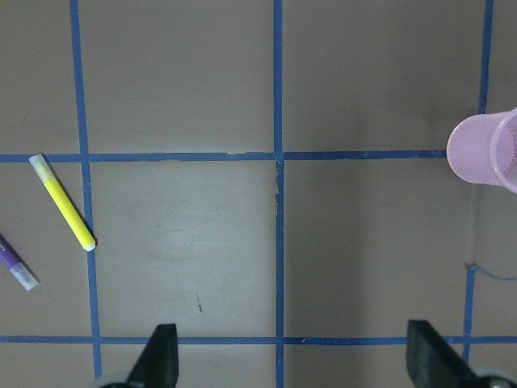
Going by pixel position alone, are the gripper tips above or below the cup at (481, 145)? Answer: below
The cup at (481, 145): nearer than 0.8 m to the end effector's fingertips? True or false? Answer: true
